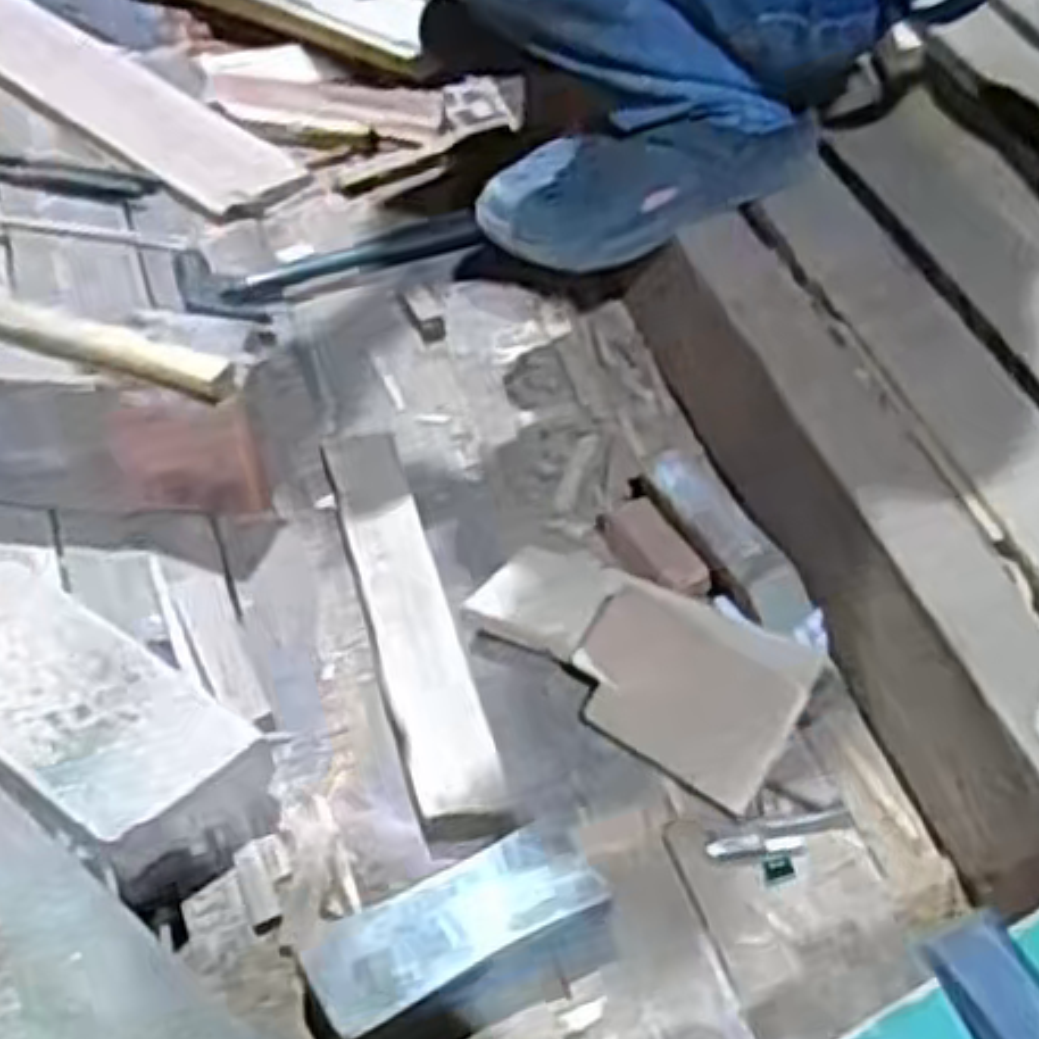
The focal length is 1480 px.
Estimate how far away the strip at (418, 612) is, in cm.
99.5
